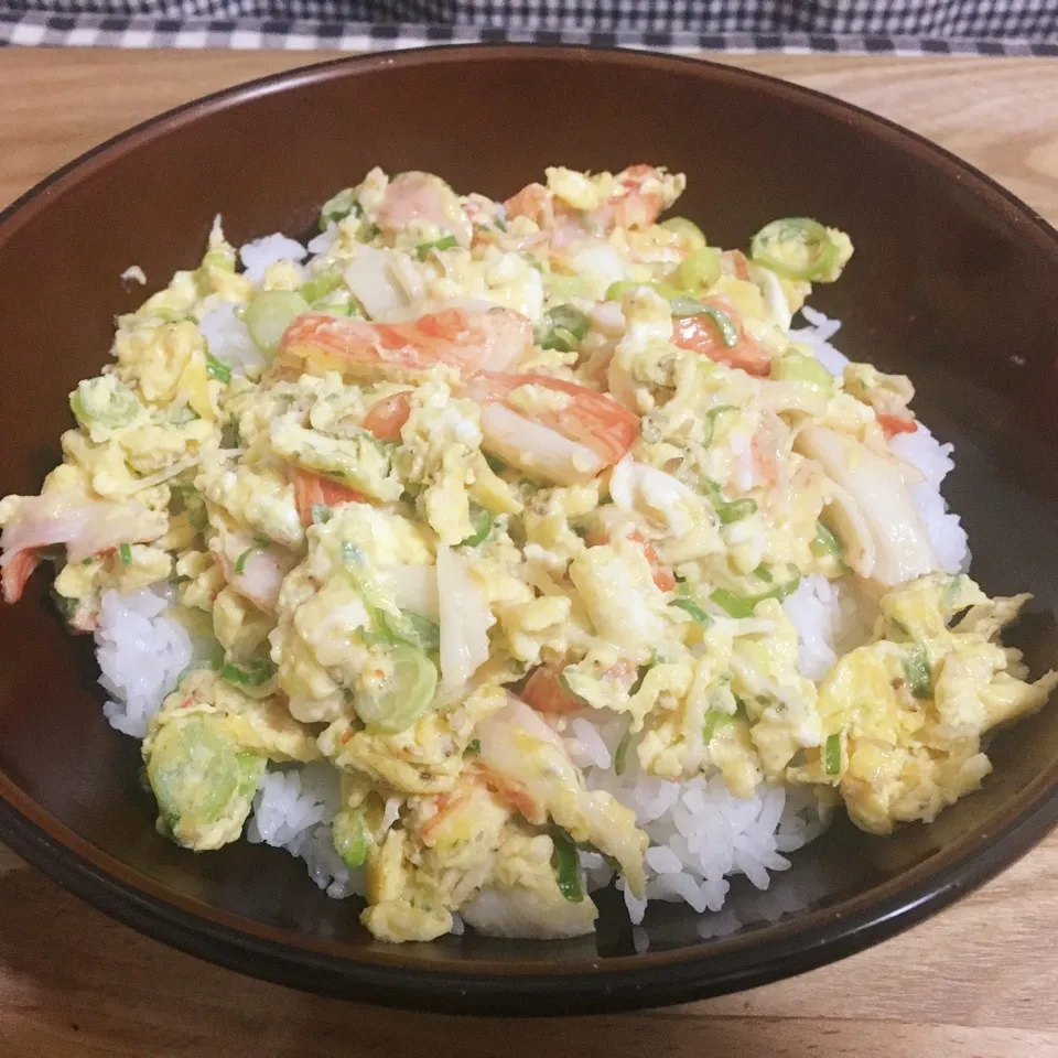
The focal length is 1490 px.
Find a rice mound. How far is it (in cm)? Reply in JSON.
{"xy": [592, 742], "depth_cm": 25.8}
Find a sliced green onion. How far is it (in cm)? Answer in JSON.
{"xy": [201, 776], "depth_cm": 24.7}
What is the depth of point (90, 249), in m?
0.295
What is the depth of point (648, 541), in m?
0.255
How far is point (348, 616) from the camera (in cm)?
24.1
